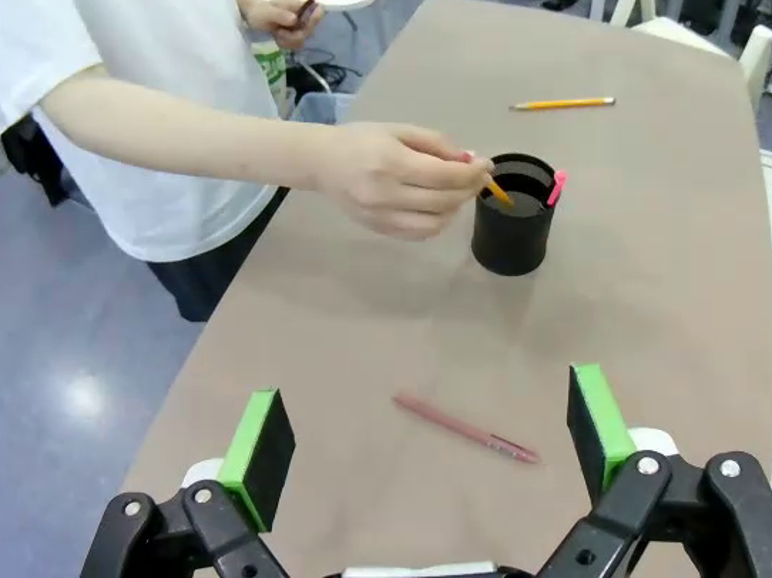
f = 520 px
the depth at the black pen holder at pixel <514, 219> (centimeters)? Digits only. 47
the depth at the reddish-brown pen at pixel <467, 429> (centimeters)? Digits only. 44
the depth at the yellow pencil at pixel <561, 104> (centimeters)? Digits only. 70
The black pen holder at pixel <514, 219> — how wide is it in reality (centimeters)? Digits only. 7
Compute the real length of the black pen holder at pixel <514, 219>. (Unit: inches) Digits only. 5
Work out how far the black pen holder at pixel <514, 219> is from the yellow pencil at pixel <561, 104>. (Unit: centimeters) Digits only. 31
